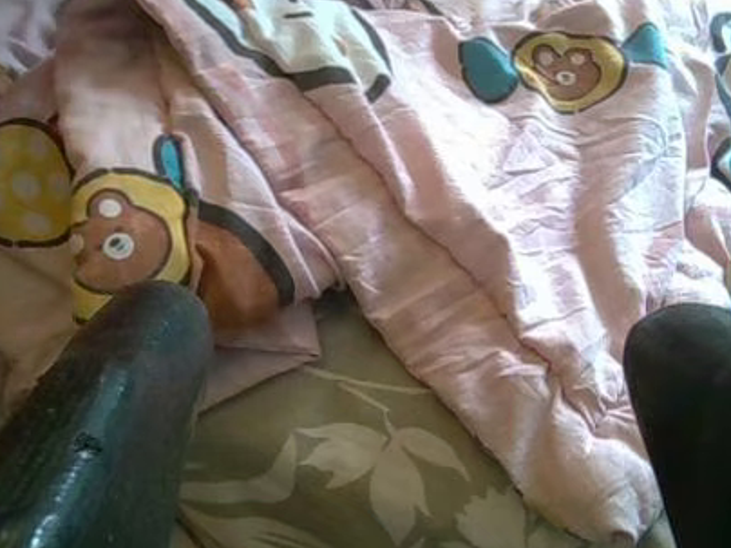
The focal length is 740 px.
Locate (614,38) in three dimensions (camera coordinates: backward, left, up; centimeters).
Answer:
(-52.7, -17.9, 16.9)

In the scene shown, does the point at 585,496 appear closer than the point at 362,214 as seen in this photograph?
Yes

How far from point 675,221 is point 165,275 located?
311mm

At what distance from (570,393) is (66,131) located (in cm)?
29.1

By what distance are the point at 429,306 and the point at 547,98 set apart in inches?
8.14

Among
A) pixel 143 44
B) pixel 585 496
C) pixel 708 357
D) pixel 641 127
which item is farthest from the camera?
pixel 641 127

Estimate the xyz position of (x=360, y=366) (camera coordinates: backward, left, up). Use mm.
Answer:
(-405, 3, -52)

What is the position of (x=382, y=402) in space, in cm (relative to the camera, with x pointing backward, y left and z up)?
(-39.6, -0.9, -7.0)

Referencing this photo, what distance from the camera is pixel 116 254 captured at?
1.130 ft

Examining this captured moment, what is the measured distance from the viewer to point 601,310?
409mm

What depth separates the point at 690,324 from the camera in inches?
3.57

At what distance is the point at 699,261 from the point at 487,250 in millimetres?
152

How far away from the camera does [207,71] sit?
1.318 ft

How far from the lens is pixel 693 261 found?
0.453m

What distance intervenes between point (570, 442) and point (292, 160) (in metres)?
0.210

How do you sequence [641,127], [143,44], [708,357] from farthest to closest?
[641,127], [143,44], [708,357]

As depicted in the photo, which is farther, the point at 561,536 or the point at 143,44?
the point at 143,44

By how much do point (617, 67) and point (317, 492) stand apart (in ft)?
1.163

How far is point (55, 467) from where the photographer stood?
60mm

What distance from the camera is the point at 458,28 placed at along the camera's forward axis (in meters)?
0.550

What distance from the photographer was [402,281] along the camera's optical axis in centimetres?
40.3

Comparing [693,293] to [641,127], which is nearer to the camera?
[693,293]

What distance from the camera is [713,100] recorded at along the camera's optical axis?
53.2 cm
